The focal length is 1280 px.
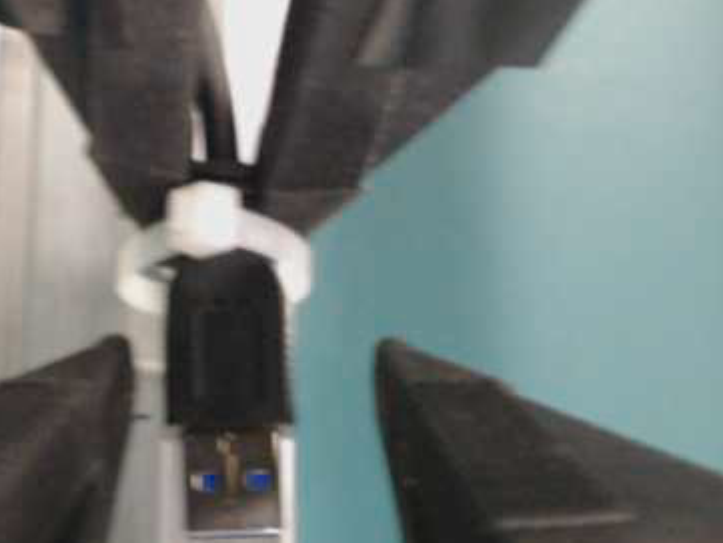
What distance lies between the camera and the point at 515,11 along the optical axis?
0.106 meters

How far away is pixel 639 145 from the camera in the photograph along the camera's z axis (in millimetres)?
238

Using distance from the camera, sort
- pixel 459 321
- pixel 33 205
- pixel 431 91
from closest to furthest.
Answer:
pixel 431 91 < pixel 33 205 < pixel 459 321

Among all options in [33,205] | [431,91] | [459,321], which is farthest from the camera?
[459,321]

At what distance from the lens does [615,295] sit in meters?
0.229

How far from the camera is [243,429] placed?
15.5 cm

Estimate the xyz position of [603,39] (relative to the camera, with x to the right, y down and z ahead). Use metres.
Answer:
(0.045, -0.044, 0.244)

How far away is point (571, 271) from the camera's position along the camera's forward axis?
23.0cm

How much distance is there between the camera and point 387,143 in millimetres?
129

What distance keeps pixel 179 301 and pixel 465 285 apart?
0.097 m

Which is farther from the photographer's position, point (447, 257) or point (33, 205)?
point (447, 257)

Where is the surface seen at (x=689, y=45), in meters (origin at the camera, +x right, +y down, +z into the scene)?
(0.062, -0.043, 0.245)

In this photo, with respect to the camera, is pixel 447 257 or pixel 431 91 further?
pixel 447 257

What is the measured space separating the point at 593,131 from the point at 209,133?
0.115 meters

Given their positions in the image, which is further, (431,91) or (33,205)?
(33,205)

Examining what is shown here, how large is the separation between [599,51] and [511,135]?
0.025 meters

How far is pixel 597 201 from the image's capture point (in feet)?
0.769

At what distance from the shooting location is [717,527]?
3.45 inches

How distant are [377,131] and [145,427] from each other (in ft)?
0.277

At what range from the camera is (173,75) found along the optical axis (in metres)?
0.118

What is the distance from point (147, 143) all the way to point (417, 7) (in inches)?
1.39

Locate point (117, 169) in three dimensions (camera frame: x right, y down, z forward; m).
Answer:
(-0.026, -0.011, 0.133)
